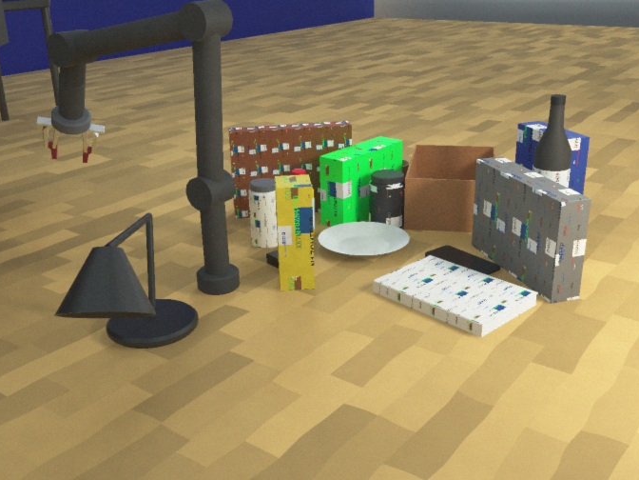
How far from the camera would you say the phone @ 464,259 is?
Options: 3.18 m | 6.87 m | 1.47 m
1.47 m
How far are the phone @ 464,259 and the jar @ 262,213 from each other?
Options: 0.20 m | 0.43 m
0.43 m
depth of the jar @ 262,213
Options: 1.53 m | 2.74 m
1.53 m
